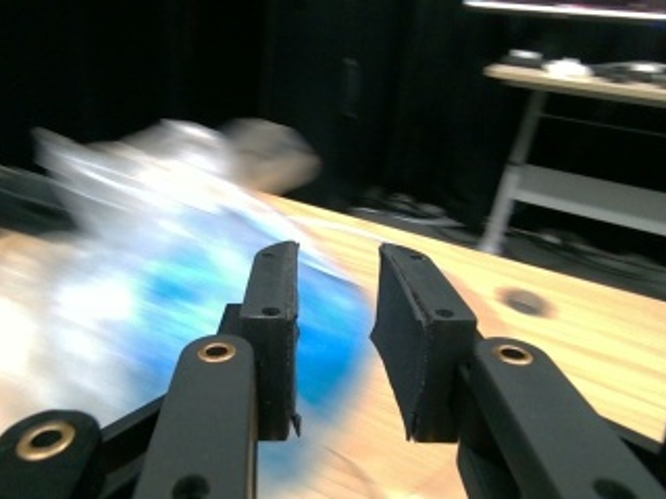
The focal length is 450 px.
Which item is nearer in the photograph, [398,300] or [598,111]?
[398,300]

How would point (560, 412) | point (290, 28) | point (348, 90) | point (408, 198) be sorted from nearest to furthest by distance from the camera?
point (560, 412)
point (290, 28)
point (348, 90)
point (408, 198)

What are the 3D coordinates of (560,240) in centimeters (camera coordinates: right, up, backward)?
(98.9, 4.1, -204.6)

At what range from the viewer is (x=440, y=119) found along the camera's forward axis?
2065 millimetres

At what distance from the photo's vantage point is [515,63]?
1.473 m

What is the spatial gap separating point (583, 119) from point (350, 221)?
1.575 m

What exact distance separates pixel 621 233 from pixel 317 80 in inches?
55.24

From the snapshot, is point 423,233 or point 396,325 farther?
point 423,233

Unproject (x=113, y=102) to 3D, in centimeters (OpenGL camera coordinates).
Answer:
(-68.1, 45.6, -134.7)

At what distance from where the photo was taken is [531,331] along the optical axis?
0.433 meters

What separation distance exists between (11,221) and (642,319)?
1.754 feet

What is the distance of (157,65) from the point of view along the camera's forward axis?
4.732 feet

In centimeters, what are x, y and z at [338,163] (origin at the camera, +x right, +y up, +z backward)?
(1.6, 32.6, -171.5)

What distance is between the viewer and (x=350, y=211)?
210.3cm

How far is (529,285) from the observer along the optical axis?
1.654ft

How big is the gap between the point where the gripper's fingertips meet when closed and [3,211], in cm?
13.2

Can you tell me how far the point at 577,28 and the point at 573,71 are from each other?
0.495 metres

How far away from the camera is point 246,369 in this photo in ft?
0.213

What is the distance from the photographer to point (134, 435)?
6.1 cm

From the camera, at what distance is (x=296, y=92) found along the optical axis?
150.4 cm

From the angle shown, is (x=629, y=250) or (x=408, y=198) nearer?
(x=629, y=250)

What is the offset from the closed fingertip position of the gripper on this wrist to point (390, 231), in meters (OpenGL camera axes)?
(0.072, 0.031, -0.478)

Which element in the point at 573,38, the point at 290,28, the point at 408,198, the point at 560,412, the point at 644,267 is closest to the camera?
the point at 560,412

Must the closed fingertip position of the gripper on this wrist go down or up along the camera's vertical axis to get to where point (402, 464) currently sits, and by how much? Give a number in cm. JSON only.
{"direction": "down", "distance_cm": 13.1}

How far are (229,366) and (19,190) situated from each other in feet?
0.498

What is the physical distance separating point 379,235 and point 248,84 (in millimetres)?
1132

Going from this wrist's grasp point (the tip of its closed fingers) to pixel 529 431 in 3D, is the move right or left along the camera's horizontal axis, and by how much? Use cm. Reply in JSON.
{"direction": "right", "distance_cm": 2.4}
